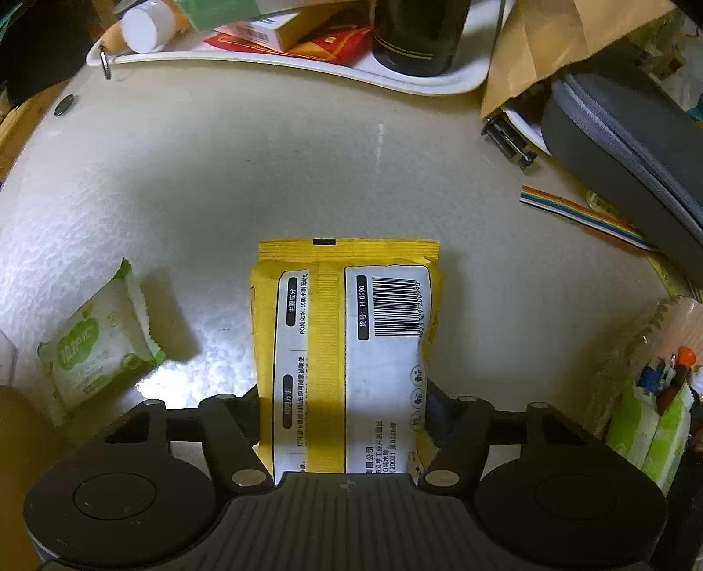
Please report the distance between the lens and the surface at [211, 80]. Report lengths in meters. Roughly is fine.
The depth is 0.20 meters.
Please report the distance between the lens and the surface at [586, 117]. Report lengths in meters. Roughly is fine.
The depth is 0.12 meters.
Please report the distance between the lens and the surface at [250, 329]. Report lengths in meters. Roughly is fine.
The depth is 0.17 meters.
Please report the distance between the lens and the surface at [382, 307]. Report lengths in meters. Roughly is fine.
The depth is 0.12 meters.
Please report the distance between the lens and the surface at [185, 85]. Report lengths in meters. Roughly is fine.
The depth is 0.20 meters.
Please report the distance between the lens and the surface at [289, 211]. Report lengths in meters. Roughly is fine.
The depth is 0.18 meters.
